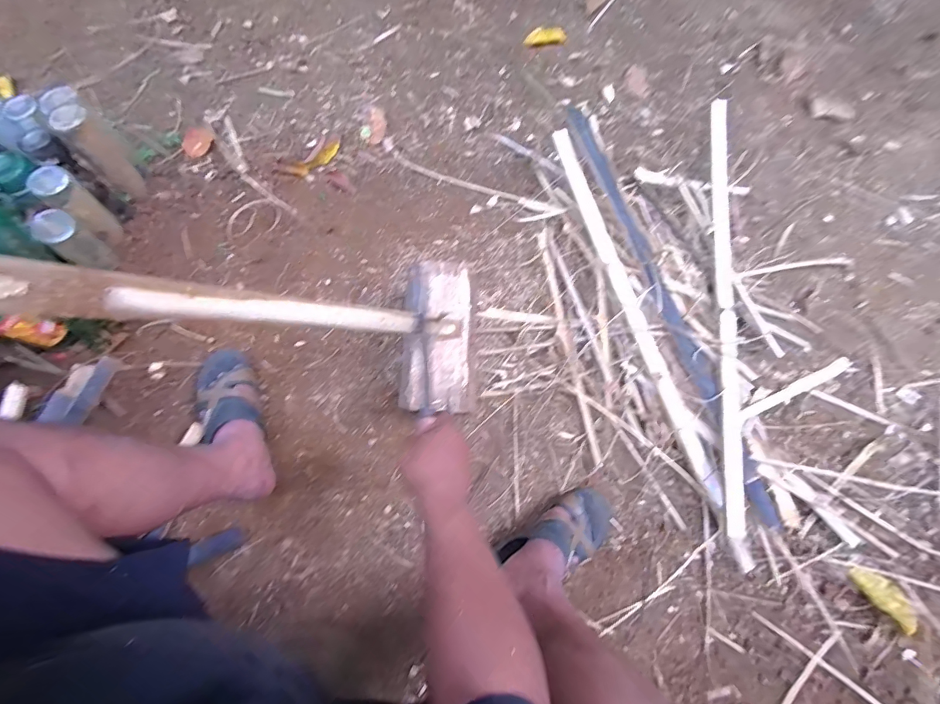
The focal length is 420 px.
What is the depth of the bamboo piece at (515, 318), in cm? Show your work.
Edge pixels: (478, 312), (555, 322)
Physical span ≈ 15.9 cm
Span in the image = √((555 - 478)² + (322 - 312)²) = 78 px
Depth = focal length · physical span / span in the image = 420 · 15.9 / 78 = 85.6 cm
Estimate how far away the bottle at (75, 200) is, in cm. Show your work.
Edge pixels: (34, 170), (123, 240)
Physical span ≈ 20.9 cm
Span in the image = √((123 - 34)² + (240 - 170)²) = 113 px
Depth = focal length · physical span / span in the image = 420 · 20.9 / 113 = 77.7 cm
